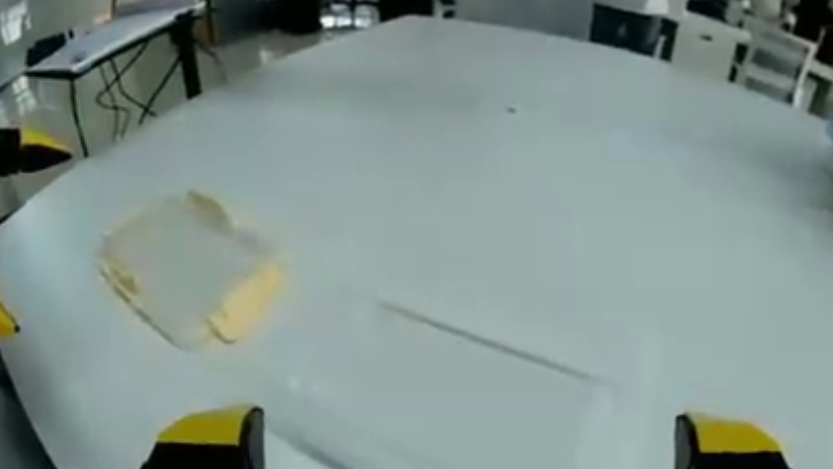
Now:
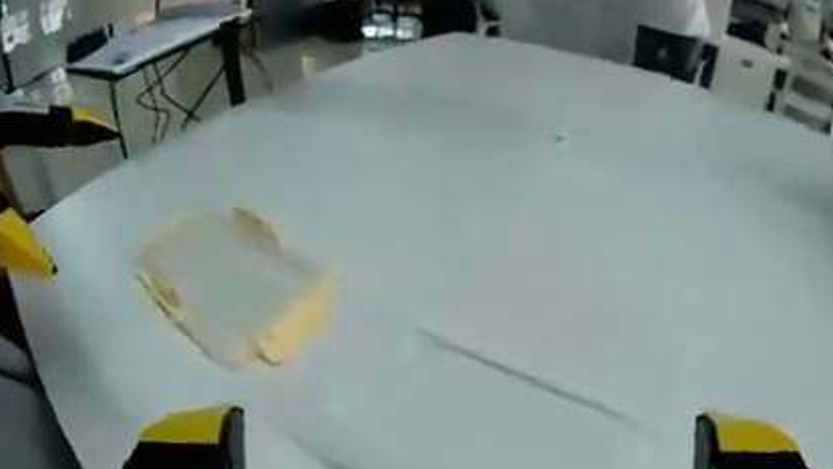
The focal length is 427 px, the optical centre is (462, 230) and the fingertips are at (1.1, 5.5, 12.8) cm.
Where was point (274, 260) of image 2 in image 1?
[229, 241]
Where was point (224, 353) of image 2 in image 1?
[181, 335]
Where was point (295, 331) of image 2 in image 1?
[249, 308]
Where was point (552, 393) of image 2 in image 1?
[518, 357]
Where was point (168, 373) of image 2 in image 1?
[129, 360]
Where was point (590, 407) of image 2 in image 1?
[559, 370]
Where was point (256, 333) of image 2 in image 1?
[211, 312]
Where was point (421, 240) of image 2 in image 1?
[376, 215]
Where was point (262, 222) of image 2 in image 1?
[216, 204]
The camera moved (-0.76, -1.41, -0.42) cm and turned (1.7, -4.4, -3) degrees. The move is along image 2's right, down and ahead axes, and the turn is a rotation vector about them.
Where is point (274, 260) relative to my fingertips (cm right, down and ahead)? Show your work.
Same point in image 1: (229, 241)
Lens distortion: too large to triangulate
Estimated depth ≈ 31.8 cm
Right of the camera ≈ -15.1 cm
Down from the camera ≈ 2.4 cm
From the fingertips = (right, down, depth) - fingertips = (-15.1, 2.4, 31.8) - (1.1, 5.5, 12.8) = (-16.2, -3.1, 19.0) cm
Is that point where the fingertips would close? no
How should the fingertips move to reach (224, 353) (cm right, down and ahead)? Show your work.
Same point in image 1: (181, 335)
Lens distortion: too large to triangulate
Estimated depth ≈ 24.1 cm
Right of the camera ≈ -15.7 cm
Down from the camera ≈ 8.1 cm
From the fingertips = (right, down, depth) - fingertips = (-15.7, 8.1, 24.1) - (1.1, 5.5, 12.8) = (-16.8, 2.6, 11.3) cm
Is that point where the fingertips would close? no
